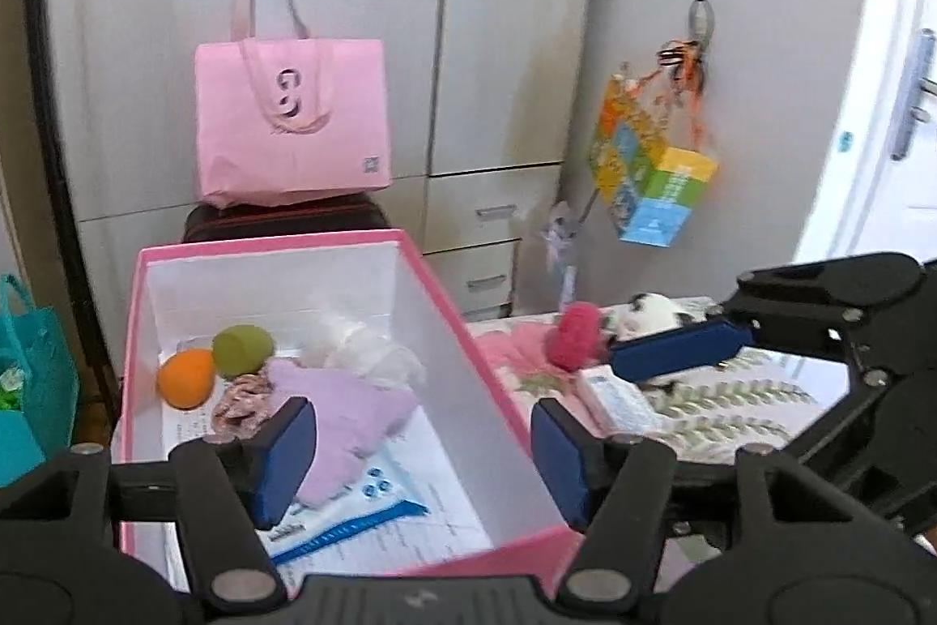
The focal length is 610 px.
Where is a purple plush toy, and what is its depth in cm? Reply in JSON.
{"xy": [350, 430], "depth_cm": 36.3}
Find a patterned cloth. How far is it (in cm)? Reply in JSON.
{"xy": [240, 402], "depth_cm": 38.7}
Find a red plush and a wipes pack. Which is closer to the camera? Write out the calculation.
Red plush: pixel (581, 333), depth ≈ 49.3 cm
Wipes pack: pixel (350, 511), depth ≈ 33.9 cm
Compare the depths: 33.9 < 49.3
Closer: wipes pack
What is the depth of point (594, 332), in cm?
49.3
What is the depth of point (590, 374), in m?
0.48
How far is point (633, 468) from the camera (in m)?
0.09
